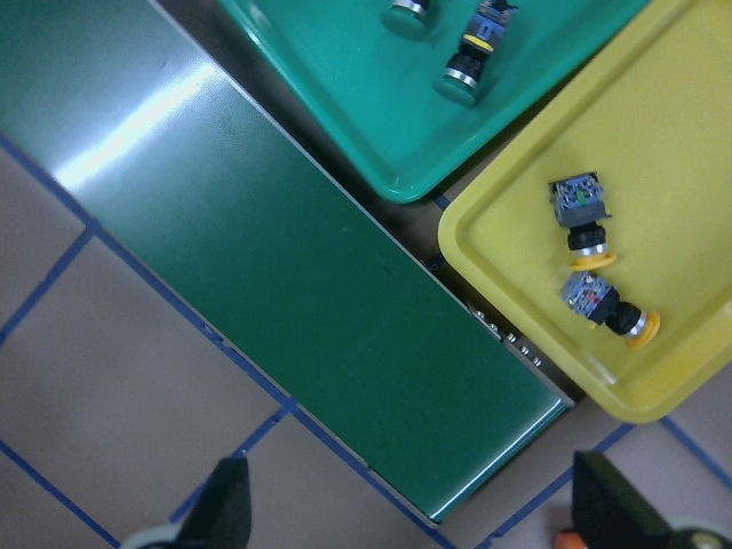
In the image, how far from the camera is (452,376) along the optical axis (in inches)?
16.61

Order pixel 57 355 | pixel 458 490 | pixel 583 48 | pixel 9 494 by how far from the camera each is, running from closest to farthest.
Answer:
pixel 583 48 < pixel 458 490 < pixel 57 355 < pixel 9 494

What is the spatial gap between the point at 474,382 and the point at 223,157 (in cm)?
26.0

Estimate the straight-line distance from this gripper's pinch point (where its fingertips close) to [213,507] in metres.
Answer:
0.062

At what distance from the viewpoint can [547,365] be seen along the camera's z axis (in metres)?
0.486

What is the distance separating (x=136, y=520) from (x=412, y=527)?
0.285m

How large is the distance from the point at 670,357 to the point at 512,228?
18.3 centimetres

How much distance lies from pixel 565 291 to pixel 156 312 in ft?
1.224

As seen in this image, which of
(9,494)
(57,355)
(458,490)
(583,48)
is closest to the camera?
(583,48)

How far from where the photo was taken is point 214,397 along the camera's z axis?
0.514 meters

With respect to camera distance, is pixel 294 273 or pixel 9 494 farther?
pixel 9 494

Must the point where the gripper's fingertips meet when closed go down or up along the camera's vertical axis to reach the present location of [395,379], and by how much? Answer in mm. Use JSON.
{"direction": "down", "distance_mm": 26}

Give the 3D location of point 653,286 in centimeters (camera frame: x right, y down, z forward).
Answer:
(25.1, 1.0, 46.7)

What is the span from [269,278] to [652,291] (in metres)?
0.332

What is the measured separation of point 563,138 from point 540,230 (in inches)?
3.09

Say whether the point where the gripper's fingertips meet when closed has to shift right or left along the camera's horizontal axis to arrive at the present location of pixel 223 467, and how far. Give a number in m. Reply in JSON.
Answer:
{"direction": "left", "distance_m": 0.049}

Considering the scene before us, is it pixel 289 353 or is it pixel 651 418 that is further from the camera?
pixel 651 418

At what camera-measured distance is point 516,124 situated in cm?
44.7

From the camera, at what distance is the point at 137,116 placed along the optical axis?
0.397 metres

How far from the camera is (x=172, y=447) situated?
529 millimetres

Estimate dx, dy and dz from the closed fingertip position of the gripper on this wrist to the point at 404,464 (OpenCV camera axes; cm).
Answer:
(1.8, 10.0, 27.9)

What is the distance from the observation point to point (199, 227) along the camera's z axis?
411 millimetres

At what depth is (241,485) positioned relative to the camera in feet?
0.453

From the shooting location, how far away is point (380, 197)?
46.7 cm

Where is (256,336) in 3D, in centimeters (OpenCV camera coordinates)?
(-8.9, 5.0, 42.5)

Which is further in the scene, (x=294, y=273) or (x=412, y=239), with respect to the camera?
(x=412, y=239)

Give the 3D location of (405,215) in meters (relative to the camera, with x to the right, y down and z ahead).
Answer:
(0.033, -0.052, 0.469)
